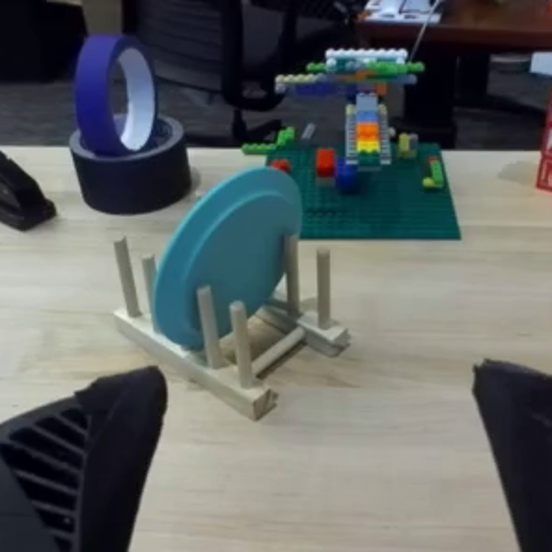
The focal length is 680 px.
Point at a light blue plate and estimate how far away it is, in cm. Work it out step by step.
Position in the image: (222, 254)
Edges: (175, 342), (279, 169)
Size in pixels = √((279 - 175)² + (342 - 169)²) = 202 px
Real size ≈ 11.0 cm
Distance from the camera = focal length × real size / size in pixels = 680 × 11.0 / 202 = 37.0 cm
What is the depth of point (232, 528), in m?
0.328
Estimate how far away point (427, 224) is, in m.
0.530
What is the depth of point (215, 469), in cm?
35.6
